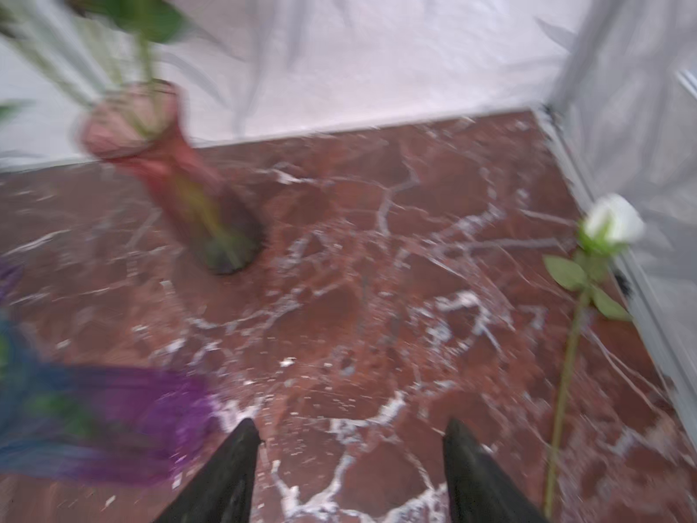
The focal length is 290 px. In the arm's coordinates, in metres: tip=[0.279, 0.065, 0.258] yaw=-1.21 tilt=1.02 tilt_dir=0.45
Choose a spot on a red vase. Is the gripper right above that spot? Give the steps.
Red vase: at (174, 180)
Spot straight below the gripper: (383, 447)
Gap right in the picture ~ -0.194 m
Gap up in the picture ~ 0.219 m
Picture right, in the arm's axes = (cos(yaw), sin(yaw)) = (cos(-1.21), sin(-1.21)) = (0.353, -0.936)
Picture up, in the arm's axes = (-sin(yaw), cos(yaw)) = (0.936, 0.353)
Move = gap right * picture right + gap up * picture up = -0.194 * (0.353, -0.936) + 0.219 * (0.936, 0.353) = (0.137, 0.259) m
Goal = tip + move = (0.279, 0.065) + (0.137, 0.259) = (0.416, 0.324) m
Length of the move = sqrt(0.137**2 + 0.259**2) = 0.293 m
Lined up (within 0.02 m)? 0.293 >= 0.02, so no
